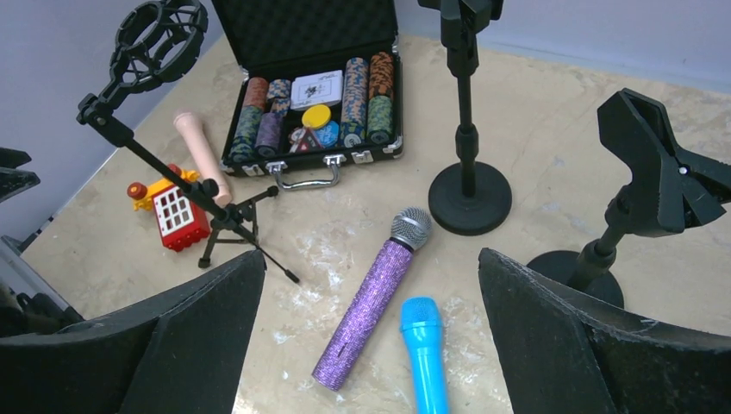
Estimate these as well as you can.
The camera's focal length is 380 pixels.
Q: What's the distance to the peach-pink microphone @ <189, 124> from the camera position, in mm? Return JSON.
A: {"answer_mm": 668}
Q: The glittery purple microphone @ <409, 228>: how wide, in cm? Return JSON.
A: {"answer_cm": 3.7}
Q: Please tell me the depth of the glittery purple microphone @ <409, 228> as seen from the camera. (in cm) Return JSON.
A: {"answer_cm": 46.2}
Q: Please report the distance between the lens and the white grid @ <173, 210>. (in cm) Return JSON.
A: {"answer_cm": 58.0}
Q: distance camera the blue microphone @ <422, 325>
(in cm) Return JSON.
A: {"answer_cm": 40.3}
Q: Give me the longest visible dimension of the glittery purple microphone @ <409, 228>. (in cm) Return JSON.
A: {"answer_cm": 23.5}
